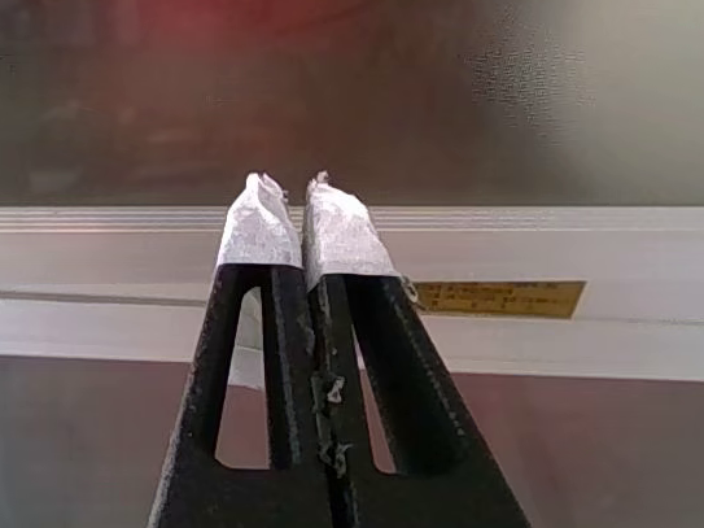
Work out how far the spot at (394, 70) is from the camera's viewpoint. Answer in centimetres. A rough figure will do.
~31 centimetres
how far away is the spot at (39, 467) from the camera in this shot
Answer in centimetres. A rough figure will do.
~40 centimetres
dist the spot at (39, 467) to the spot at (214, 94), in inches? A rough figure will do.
~9 inches
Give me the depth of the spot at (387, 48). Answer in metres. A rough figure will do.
~0.30 metres
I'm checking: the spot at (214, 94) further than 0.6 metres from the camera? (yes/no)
No
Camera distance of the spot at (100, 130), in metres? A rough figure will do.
~0.31 metres
